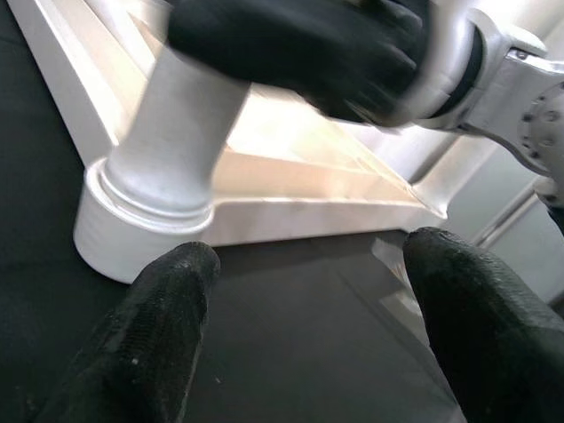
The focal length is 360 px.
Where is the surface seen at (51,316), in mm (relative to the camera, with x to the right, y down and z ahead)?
(-106, 48, 166)

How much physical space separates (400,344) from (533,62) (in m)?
0.227

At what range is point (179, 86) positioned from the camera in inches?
5.99

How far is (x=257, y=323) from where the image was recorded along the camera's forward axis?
0.237 meters

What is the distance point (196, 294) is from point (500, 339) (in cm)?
6.1

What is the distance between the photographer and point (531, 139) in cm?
18.7

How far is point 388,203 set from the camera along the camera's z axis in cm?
41.6

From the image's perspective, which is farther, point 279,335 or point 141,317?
point 279,335

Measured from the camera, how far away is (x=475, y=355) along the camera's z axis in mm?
67

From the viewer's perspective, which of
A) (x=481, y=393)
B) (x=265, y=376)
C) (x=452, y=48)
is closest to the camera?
(x=481, y=393)

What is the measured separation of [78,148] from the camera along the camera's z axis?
0.808 feet

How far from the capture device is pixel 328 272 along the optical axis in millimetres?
332

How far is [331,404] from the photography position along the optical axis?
0.714 feet

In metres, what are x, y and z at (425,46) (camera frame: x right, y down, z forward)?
(0.055, -0.063, 0.136)

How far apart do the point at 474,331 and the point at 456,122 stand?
14.9 centimetres

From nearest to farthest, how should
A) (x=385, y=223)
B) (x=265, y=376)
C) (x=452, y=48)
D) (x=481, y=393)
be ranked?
(x=481, y=393), (x=452, y=48), (x=265, y=376), (x=385, y=223)

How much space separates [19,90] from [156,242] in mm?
193

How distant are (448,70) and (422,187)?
0.392m

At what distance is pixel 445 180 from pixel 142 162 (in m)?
0.440

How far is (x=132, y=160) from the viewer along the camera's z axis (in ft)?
0.568

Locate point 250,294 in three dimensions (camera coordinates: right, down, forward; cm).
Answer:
(-2.2, 5.8, 25.4)

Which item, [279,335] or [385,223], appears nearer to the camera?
[279,335]

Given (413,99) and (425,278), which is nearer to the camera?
(425,278)
